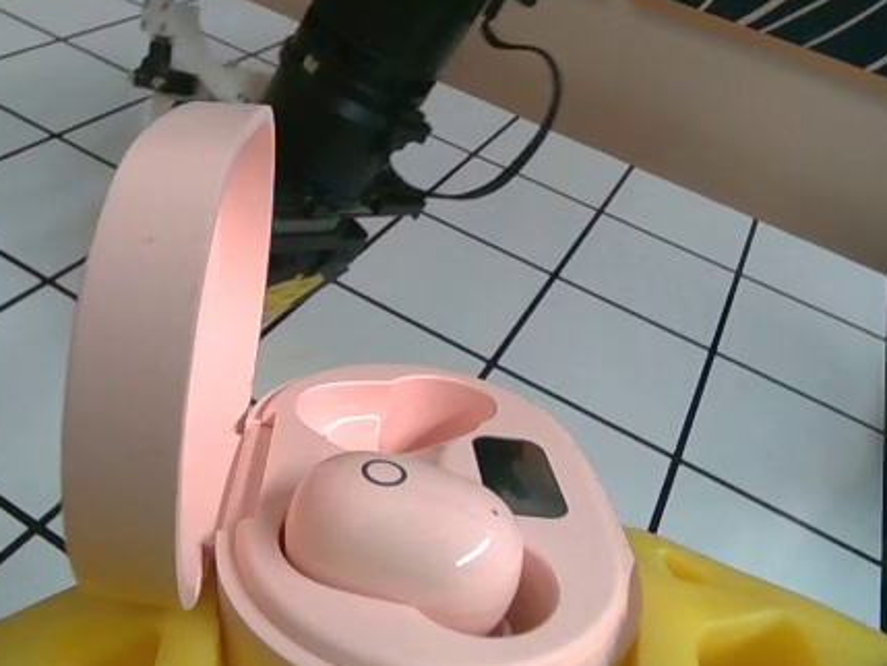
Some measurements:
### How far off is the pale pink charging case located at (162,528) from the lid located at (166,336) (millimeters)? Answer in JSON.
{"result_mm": 17}

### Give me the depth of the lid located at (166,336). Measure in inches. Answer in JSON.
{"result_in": 2.1}

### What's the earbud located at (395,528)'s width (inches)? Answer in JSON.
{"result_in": 0.5}

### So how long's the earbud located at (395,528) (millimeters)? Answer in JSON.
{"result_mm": 21}

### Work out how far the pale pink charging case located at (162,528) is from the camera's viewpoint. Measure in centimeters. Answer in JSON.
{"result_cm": 6.1}

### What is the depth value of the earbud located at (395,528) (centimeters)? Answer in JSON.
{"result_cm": 6.8}

